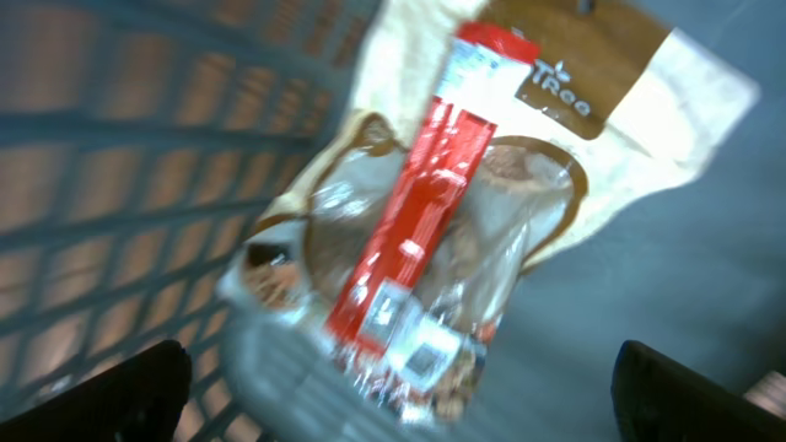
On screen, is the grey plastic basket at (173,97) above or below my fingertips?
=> Above.
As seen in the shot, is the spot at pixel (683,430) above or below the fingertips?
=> Below.
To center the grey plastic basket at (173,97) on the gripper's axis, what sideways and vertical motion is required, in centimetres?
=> Left by 7.0 cm, then up by 5.2 cm.
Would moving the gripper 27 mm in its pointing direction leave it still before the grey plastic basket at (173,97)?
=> Yes.
